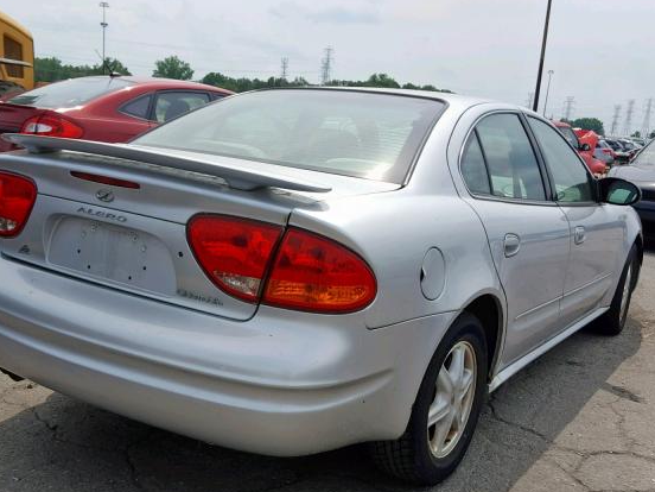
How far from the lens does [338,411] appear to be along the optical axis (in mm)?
2151

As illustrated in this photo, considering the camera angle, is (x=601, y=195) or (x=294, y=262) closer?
(x=294, y=262)

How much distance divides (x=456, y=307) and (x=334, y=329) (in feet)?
1.97

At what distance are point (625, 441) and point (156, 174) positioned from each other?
8.21 feet

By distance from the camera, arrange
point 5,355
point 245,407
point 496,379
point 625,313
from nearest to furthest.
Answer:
point 245,407, point 5,355, point 496,379, point 625,313

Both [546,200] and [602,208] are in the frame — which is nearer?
[546,200]

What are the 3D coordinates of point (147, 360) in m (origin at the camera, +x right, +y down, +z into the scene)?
(-0.54, 0.34, 2.14)

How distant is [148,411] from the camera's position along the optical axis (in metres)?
2.18

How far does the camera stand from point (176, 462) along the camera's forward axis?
2.78 m

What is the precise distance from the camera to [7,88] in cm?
1116

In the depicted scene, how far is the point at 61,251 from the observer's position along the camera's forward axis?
2.48 metres

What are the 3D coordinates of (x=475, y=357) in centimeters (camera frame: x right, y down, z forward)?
(59, 44, 288)

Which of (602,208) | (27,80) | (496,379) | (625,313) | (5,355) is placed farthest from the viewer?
(27,80)

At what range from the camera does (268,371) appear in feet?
6.70

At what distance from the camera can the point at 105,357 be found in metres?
2.22

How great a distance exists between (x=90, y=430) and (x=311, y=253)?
1484 mm

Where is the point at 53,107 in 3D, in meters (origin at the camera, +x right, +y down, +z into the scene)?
(-2.28, -1.15, 5.99)

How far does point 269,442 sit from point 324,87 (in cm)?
204

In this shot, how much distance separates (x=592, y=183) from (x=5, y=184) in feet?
10.7

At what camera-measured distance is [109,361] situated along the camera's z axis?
7.27 feet

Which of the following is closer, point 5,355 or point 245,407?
point 245,407

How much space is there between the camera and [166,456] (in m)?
2.82

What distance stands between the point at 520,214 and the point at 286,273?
147 cm
